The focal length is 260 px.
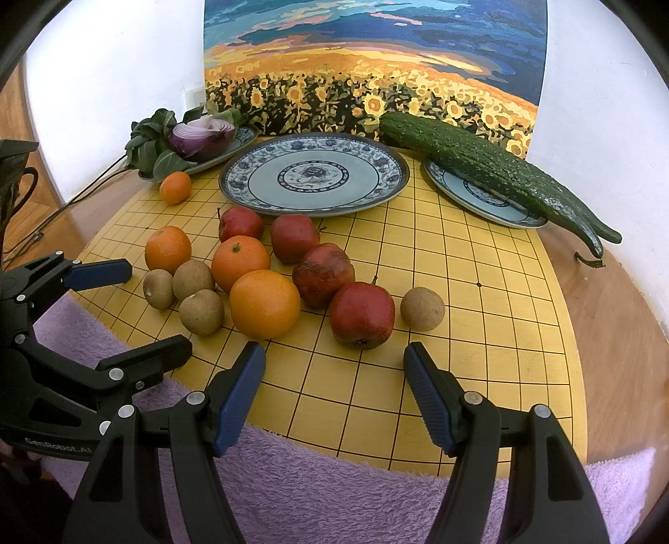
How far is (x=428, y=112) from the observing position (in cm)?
26.1

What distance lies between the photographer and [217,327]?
0.124 m

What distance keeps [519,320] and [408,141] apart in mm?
208

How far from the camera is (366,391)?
113 millimetres

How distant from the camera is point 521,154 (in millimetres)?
249

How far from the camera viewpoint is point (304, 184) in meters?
0.219

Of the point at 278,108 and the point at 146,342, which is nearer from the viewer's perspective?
the point at 146,342

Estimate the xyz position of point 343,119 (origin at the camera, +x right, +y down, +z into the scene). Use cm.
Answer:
(1.2, -21.7, 29.8)

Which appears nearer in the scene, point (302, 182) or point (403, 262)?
point (403, 262)

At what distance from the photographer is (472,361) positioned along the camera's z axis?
121 mm

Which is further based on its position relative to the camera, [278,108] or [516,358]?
[278,108]

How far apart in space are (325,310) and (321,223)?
0.077 m

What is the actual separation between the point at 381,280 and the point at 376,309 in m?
0.050

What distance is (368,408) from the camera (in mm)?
108

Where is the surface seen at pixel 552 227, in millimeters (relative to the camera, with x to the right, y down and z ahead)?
(251, -61, 213)

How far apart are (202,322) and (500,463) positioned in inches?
6.64

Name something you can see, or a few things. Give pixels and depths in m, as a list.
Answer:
- lone brown fruit (421, 308): 0.121 m
- red apple (361, 314): 0.108 m
- orange (264, 304): 0.112 m

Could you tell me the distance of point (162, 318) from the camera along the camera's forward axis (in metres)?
0.135
